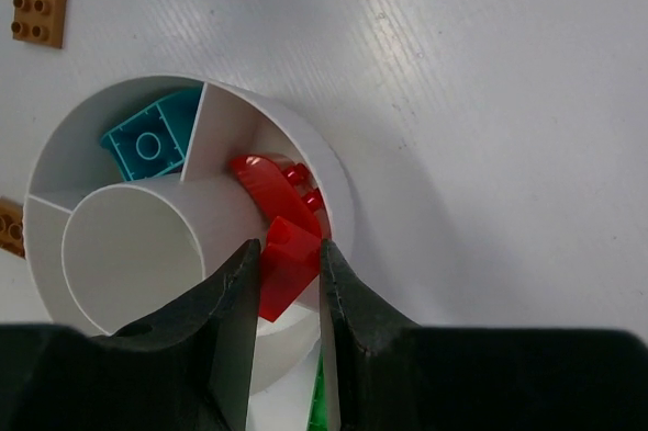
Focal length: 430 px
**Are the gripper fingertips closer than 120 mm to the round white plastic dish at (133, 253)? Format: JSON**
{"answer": true}

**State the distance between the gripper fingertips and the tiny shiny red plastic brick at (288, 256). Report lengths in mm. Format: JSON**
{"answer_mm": 12}

